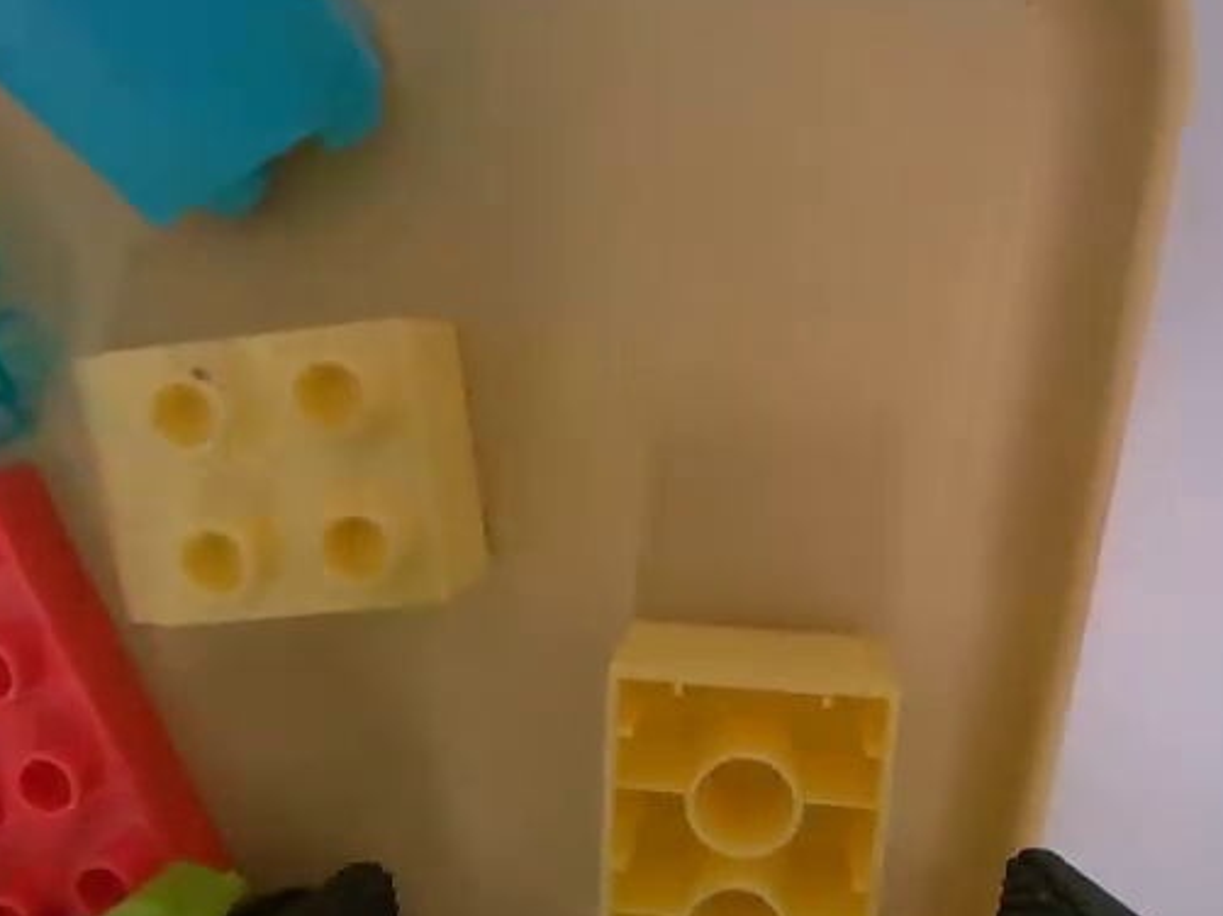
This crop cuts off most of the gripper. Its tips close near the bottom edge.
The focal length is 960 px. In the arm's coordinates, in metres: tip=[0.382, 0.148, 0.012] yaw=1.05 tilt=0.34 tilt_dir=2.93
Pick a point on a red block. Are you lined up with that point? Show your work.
Red block: pixel (49, 785)
Spot straight below the gripper: (713, 850)
Error right in the picture ≈ -0.089 m
Error up in the picture ≈ 0.002 m
Picture right, in the arm's axes = (cos(yaw), sin(yaw)) = (cos(1.05), sin(1.05)) = (0.498, 0.867)
Picture up, in the arm's axes = (-sin(yaw), cos(yaw)) = (-0.867, 0.498)
Move = error right × picture right + error up × picture up = -0.089 × (0.498, 0.867) + 0.002 × (-0.867, 0.498) = (-0.046, -0.076) m
New position = tip + move = (0.382, 0.148) + (-0.046, -0.076) = (0.336, 0.072) m
Length of the move = √((-0.046)² + (-0.076)²) = 0.089 m
Lined up (within 0.02 m)? 0.089 ≥ 0.02, so no
